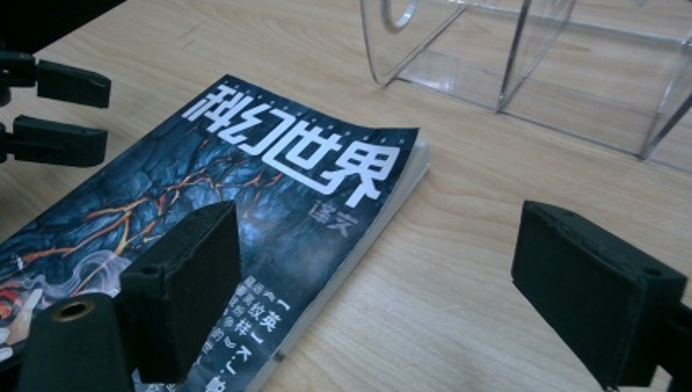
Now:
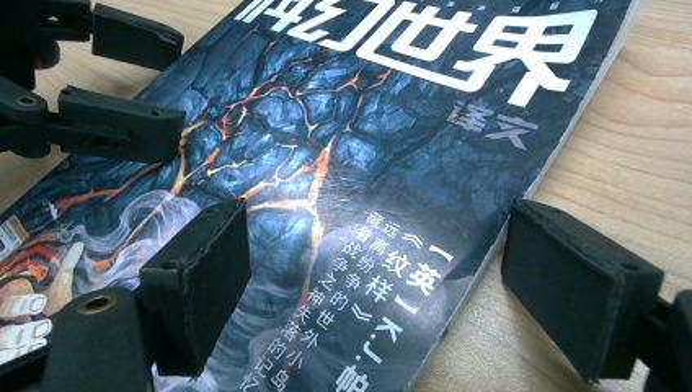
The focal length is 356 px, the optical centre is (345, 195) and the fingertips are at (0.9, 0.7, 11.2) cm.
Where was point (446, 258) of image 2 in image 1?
[285, 308]
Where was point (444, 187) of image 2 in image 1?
[295, 260]
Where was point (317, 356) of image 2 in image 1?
[198, 371]
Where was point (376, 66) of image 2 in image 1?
[272, 170]
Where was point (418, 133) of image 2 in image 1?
[289, 222]
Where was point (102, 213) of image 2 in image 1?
[59, 266]
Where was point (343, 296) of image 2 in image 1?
[221, 331]
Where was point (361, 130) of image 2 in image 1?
[254, 217]
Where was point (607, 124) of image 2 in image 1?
[408, 224]
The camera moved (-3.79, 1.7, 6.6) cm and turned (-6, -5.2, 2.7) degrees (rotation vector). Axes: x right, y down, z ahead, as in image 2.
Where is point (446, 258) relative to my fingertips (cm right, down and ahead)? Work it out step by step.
In image 1: (285, 308)
Lens distortion: small
With the camera's turn undone = (285, 308) rotated by (6, 5.2, -2.7) degrees = (323, 269)
Parallax in x = 323 − 446 = -123 px
Pixels from centre = 323 − 345 = -22 px
Depth = (focal length × move right − pixels from centre × move ahead) / parallax = (356 × (-3.79) − (-22) × 6.6) / (-123) = (-1349.24 − (-145.2)) / (-123) = -1204.04 / (-123) = 9.8 cm
Right of the camera = (x − centre x) × depth / focal length = (446 − 345) × 9.8 / 356 = 2.8 cm
Down from the camera = (y − centre y) × depth / focal length = (258 − 195) × 9.8 / 356 = 1.7 cm
Offset = (right, down, depth) − fingertips = (2.8, 1.7, 9.8) − (0.9, 0.7, 11.2) = (1.9, 1.0, -1.4) cm
Between the fingers? yes
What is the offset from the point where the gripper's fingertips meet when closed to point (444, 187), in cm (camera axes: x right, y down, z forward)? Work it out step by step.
In image 1: (295, 260)
Lens distortion: small
With the camera's turn undone = (295, 260) rotated by (6, 5.2, -2.7) degrees = (330, 223)
Parallax in x = 330 − 444 = -114 px
Pixels from centre = 330 − 345 = -15 px
Depth = (focal length × move right − pixels from centre × move ahead) / parallax = (356 × (-3.79) − (-15) × 6.6) / (-114) = (-1349.24 − (-99)) / (-114) = -1250.24 / (-114) = 11.0 cm
Right of the camera = (x − centre x) × depth / focal length = (444 − 345) × 11.0 / 356 = 3.1 cm
Down from the camera = (y − centre y) × depth / focal length = (187 − 195) × 11.0 / 356 = -0.2 cm
Offset = (right, down, depth) − fingertips = (3.1, -0.2, 11.0) − (0.9, 0.7, 11.2) = (2.2, -0.9, -0.2) cm
Between the fingers? maybe
